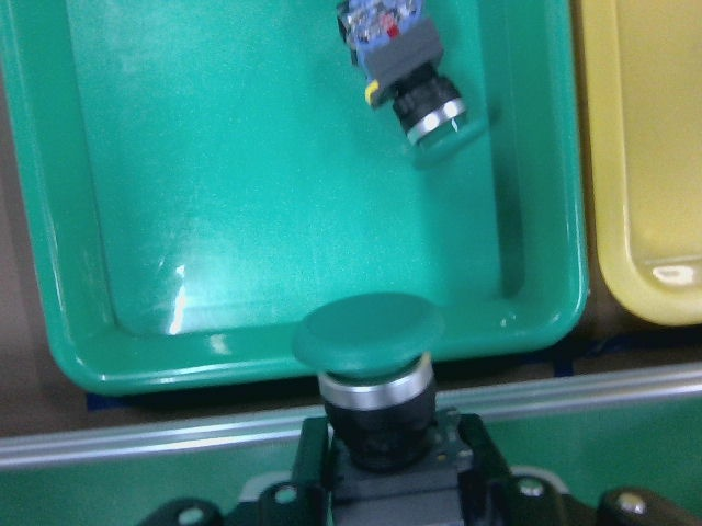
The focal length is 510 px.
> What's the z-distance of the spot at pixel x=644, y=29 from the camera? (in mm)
242 mm
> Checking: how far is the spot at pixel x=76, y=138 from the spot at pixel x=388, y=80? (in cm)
15 cm
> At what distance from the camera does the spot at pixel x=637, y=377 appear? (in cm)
21 cm
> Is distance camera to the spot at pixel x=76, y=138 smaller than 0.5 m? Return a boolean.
True
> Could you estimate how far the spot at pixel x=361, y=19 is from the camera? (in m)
0.22 m
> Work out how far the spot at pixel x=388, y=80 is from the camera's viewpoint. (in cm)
22 cm
